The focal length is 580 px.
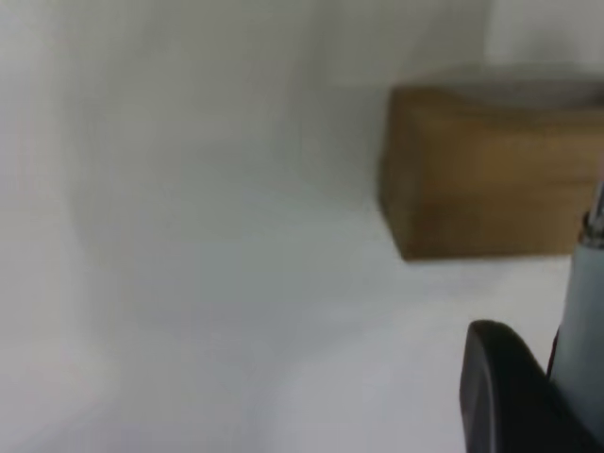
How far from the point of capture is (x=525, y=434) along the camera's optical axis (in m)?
0.084

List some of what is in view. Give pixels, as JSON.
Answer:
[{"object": "blue spoon", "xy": [587, 311]}]

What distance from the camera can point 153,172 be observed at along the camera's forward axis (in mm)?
141

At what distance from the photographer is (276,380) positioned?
18.1cm

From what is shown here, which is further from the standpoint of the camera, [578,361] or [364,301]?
[364,301]

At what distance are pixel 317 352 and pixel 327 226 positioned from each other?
45 mm

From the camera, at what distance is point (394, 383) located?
187 mm

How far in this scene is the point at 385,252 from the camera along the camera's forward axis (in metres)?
0.160

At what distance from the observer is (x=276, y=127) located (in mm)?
139

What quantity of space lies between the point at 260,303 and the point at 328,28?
0.253ft

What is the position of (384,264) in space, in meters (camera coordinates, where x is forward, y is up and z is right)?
(0.162, -0.009, 0.021)

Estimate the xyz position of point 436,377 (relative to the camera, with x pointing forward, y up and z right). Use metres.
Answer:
(0.187, -0.047, 0.041)

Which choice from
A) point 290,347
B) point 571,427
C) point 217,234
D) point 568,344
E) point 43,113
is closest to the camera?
point 571,427

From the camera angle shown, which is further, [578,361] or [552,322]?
[552,322]

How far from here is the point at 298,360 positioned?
0.178m

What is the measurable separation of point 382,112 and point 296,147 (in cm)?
2.2

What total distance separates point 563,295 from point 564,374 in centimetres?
7.2

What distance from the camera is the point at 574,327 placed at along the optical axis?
0.106 meters
